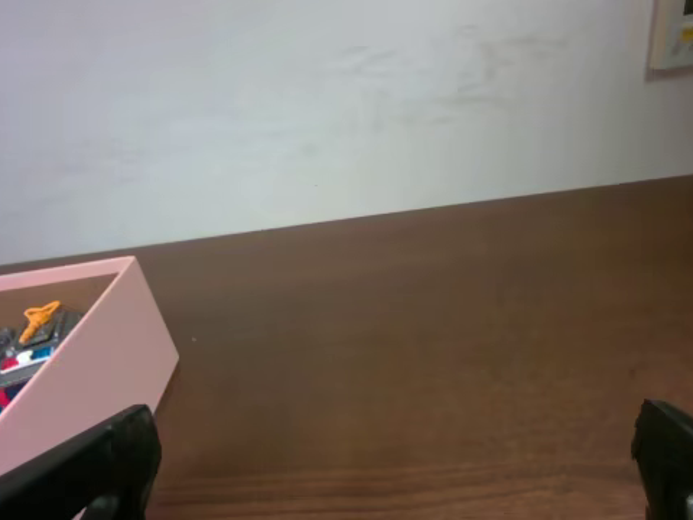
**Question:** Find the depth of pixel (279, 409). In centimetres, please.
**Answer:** Approximately 35.1 cm.

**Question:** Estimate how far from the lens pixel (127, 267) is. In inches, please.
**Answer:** Around 14.5 in.

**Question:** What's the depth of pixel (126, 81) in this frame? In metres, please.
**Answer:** 0.568 m from the camera.

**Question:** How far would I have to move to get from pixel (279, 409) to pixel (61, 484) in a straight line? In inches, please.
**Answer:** My estimate is 11.3 in.

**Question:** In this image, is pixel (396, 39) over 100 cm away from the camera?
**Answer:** no

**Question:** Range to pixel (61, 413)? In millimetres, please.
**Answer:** Approximately 279 mm.

